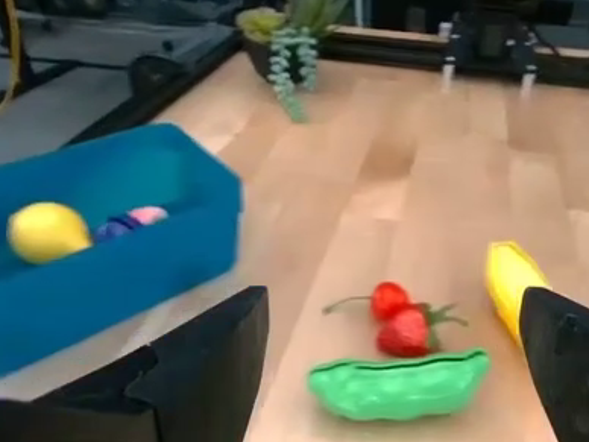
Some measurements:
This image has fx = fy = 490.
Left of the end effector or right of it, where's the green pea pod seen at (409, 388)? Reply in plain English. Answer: Relative to my fingers, the green pea pod seen at (409, 388) is on my right.
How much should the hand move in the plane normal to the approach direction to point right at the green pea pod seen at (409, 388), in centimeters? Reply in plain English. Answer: In the gripper's own frame, pointing the fingers straight at the green pea pod seen at (409, 388) calls for a shift of 1.8 cm to the right and 10.4 cm down.
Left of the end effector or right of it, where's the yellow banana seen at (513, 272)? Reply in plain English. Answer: Relative to my fingers, the yellow banana seen at (513, 272) is on my right.
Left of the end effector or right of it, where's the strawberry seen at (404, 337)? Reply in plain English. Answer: Relative to my fingers, the strawberry seen at (404, 337) is on my right.
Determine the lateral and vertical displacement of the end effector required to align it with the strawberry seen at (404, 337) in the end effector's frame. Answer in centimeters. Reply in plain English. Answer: Aligning the claw with the strawberry seen at (404, 337) in the gripper's own frame takes 1.9 cm to the right and 9.9 cm down.
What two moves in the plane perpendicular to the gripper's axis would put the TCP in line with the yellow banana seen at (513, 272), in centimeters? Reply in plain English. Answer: The sideways and vertical offset from the gripper's axis to the yellow banana seen at (513, 272) is 9.0 cm to the right and 7.7 cm down.
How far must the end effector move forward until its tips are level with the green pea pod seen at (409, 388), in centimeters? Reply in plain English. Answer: The axial distance from the jaws to the green pea pod seen at (409, 388) is 10.4 cm.
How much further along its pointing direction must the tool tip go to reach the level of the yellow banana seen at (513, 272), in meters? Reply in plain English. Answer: For the fingertips to be even with the yellow banana seen at (513, 272), the arm must advance 0.180 m.
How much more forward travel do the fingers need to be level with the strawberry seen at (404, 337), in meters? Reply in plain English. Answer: Depth-wise, along the approach, the strawberry seen at (404, 337) lies in front of the fingers by 0.141 m.
